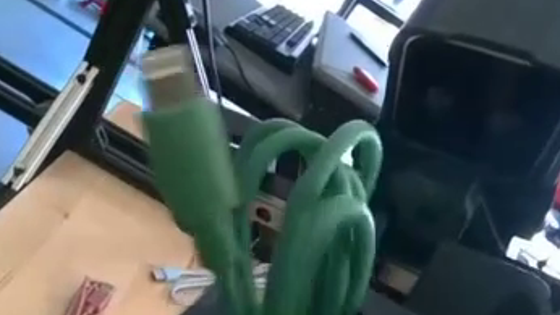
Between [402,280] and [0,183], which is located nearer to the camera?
[402,280]

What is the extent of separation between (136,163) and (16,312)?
0.853 feet

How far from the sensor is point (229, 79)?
92.3 centimetres

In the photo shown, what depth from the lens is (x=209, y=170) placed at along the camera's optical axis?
78mm

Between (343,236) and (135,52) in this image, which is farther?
(135,52)

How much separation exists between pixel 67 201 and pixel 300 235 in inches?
19.79

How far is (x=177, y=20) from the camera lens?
53.7 centimetres

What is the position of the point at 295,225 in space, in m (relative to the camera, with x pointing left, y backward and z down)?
(-0.002, -0.085, 0.011)

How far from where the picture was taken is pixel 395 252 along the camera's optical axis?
168 millimetres

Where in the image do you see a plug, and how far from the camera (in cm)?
[173,79], 7.6 cm

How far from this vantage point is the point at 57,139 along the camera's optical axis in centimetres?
54.1

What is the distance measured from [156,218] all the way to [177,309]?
130 millimetres

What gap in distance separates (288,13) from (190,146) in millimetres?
1333

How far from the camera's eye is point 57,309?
0.42 meters

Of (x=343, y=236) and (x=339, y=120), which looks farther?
(x=339, y=120)

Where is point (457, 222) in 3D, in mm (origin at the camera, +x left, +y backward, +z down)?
(-52, -158, 20)

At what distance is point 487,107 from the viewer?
14.6 centimetres

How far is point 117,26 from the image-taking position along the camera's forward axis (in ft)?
1.76
